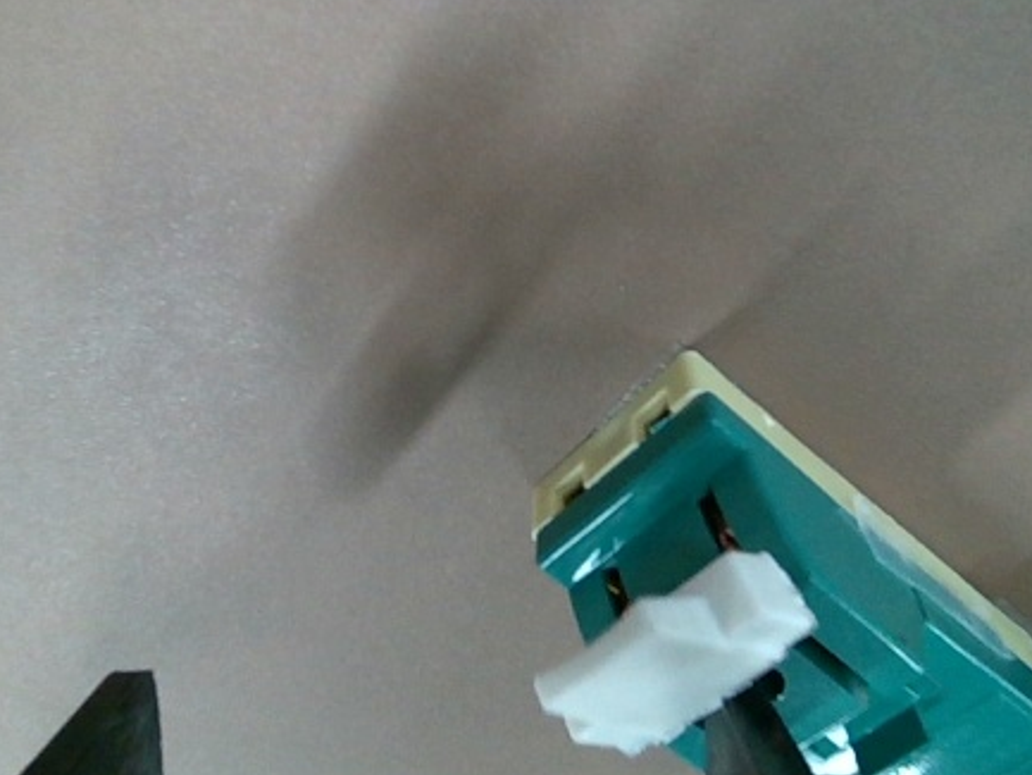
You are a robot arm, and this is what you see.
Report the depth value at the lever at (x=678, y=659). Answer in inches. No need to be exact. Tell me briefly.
Looking through the camera, the lever at (x=678, y=659) is about 5 in away.
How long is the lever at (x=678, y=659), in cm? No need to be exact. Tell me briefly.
The overall length of the lever at (x=678, y=659) works out to 4 cm.
